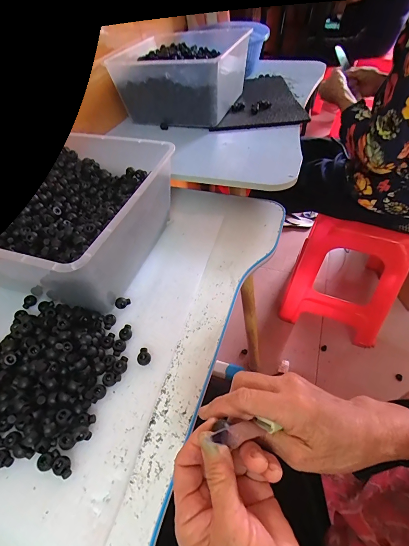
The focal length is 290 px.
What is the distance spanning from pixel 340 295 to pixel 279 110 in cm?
85.5

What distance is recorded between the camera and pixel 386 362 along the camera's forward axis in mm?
1021

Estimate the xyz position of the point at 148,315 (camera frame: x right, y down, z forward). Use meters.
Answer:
(-0.084, 0.064, 0.437)

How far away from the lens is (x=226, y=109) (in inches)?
29.39

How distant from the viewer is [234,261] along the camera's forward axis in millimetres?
509

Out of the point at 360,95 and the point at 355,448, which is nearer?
the point at 355,448

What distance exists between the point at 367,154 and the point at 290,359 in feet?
2.34

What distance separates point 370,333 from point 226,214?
2.489ft

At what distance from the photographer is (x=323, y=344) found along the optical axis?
106.8 centimetres

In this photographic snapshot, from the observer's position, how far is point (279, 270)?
4.461 ft

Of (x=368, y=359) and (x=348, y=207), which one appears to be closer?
(x=348, y=207)

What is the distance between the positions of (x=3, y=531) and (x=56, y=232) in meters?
0.36

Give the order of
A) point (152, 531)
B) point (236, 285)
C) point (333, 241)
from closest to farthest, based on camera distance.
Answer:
point (152, 531) → point (236, 285) → point (333, 241)

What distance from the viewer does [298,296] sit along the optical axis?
1.05m

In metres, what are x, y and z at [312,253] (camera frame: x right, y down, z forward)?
(0.341, -0.062, 0.920)

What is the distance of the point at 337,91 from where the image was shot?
0.74m

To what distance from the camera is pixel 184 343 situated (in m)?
0.41

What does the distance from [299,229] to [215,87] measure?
1.00m

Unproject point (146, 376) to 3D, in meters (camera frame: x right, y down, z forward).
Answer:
(-0.075, 0.133, 0.376)

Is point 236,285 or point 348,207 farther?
point 348,207

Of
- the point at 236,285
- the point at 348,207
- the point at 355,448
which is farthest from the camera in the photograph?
the point at 348,207

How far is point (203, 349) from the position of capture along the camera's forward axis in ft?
1.33

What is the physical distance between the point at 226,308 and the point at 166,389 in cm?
14.6
